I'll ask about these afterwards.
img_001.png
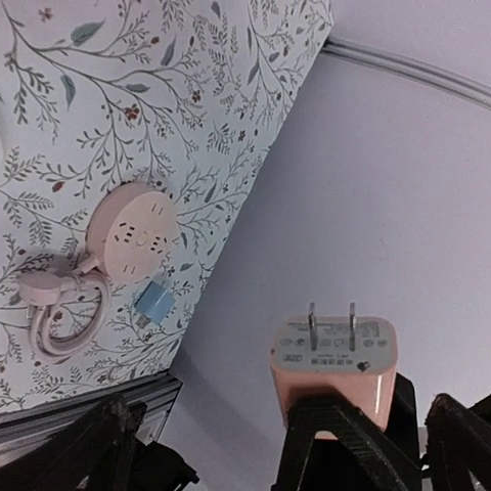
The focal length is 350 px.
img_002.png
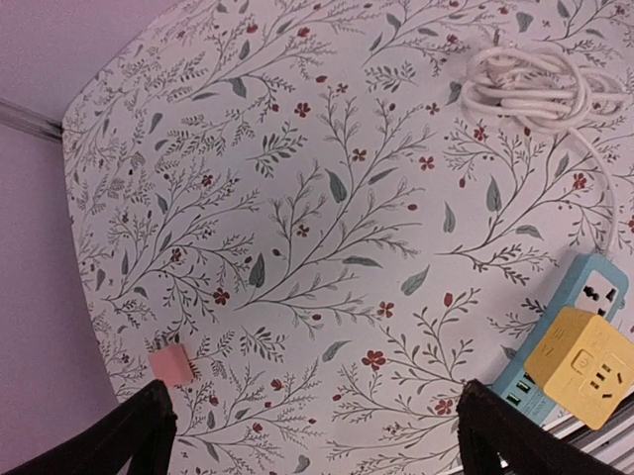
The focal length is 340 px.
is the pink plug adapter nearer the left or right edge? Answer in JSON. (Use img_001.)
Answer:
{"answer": "right"}
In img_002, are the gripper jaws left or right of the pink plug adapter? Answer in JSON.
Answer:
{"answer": "right"}
